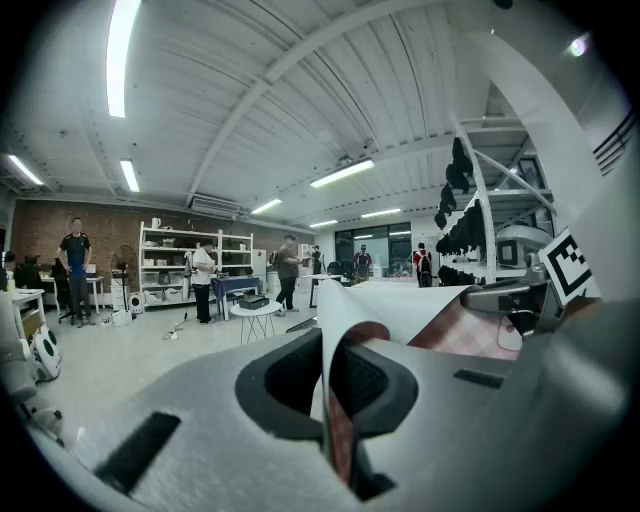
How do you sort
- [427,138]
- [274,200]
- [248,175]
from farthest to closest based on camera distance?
1. [274,200]
2. [248,175]
3. [427,138]

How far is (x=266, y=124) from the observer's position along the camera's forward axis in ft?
5.037

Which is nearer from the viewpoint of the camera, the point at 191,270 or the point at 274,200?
the point at 191,270

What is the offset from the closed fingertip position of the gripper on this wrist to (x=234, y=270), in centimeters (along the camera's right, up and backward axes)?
(-246.6, -39.1, -388.9)

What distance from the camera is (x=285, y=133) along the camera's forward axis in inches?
68.54

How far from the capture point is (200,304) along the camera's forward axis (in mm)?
2248

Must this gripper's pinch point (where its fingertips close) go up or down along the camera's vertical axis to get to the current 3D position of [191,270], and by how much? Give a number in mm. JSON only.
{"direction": "down", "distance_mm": 210}

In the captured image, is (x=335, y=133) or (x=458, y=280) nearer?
(x=458, y=280)

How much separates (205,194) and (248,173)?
1537mm

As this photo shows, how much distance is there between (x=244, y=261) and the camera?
168.40 inches

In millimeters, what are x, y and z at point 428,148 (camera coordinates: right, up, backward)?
(1573, 1544, -1611)

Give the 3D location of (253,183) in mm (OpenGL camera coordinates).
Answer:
(-1472, 1604, -3011)

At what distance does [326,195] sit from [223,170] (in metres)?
2.527

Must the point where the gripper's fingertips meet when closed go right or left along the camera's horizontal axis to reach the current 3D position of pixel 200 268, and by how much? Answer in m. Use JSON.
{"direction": "left", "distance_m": 2.000}

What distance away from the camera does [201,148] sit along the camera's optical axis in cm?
168.6

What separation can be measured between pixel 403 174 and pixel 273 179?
277.8cm

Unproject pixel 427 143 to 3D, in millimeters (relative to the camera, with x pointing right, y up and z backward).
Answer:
(1574, 1632, -1604)

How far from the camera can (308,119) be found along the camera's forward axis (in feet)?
4.999

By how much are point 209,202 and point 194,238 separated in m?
0.989

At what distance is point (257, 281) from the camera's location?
291.6cm

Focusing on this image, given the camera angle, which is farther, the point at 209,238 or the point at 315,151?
the point at 209,238

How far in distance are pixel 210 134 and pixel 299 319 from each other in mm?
3335

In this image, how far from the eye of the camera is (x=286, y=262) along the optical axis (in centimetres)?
281.7

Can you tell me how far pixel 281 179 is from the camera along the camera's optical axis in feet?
9.772

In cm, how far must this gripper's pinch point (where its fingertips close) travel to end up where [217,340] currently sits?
256.0

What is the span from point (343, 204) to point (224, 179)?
331.4 centimetres

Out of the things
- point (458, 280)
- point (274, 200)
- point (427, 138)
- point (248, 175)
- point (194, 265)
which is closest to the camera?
point (458, 280)
